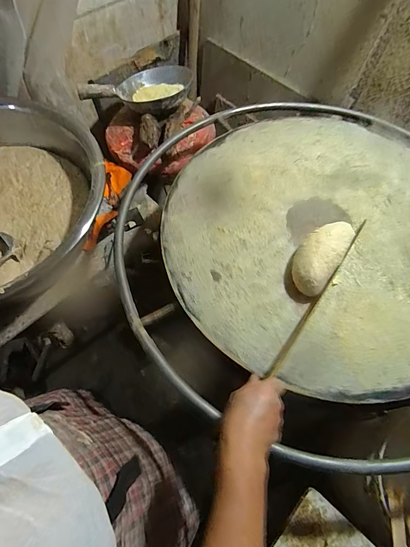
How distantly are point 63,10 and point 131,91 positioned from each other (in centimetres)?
25.2

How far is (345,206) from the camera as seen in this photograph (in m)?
0.650

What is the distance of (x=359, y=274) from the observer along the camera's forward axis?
1.905ft

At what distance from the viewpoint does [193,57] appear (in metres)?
1.209

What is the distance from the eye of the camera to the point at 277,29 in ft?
3.289

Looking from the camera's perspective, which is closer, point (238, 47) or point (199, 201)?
point (199, 201)

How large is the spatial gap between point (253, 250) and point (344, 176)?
283 mm

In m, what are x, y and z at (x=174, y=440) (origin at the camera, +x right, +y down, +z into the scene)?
(-0.113, 0.614, 1.167)

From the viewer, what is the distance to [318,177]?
0.690 metres

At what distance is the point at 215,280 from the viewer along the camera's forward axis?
0.574m

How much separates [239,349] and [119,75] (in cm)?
103.3

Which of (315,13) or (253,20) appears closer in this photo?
(315,13)

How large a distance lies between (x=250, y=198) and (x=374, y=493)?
611mm

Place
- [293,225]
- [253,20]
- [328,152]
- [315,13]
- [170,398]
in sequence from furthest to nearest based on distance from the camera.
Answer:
[170,398]
[253,20]
[315,13]
[328,152]
[293,225]

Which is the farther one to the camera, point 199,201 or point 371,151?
point 371,151

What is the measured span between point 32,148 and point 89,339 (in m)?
0.781

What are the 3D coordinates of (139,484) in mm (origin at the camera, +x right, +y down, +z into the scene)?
(-103, 328, 496)

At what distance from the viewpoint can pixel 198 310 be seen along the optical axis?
1.814 ft

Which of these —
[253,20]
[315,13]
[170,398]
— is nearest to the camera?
[315,13]

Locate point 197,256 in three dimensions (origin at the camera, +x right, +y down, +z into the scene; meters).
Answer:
(-0.015, -0.032, 0.596)

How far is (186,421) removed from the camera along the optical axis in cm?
120.9

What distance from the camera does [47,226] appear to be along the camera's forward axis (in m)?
0.786

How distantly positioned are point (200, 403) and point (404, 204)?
0.565 meters
